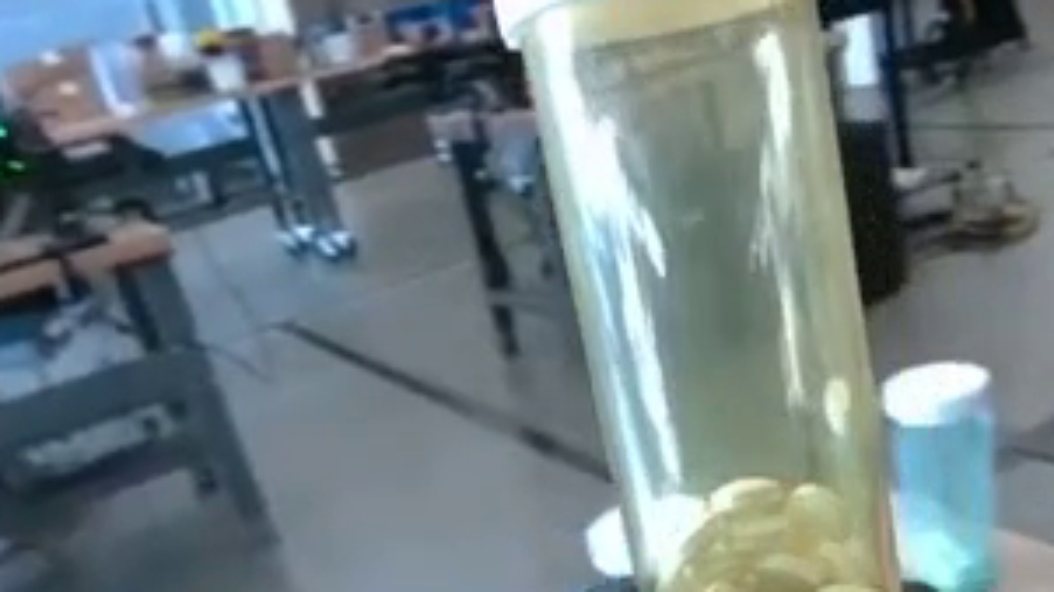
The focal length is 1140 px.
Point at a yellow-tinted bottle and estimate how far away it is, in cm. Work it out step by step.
Location: (730, 327)
Edge pixels: (582, 335), (855, 275)
Apparent size = sqrt((855 - 582)^2 + (335 - 275)^2) = 280 px
Actual size: about 2.4 cm
Distance from the camera = focal length * actual size / apparent size = 1140 * 2.4 / 280 = 9.8 cm
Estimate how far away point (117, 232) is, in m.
2.75
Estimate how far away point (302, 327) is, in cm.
474.3
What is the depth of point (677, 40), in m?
0.09
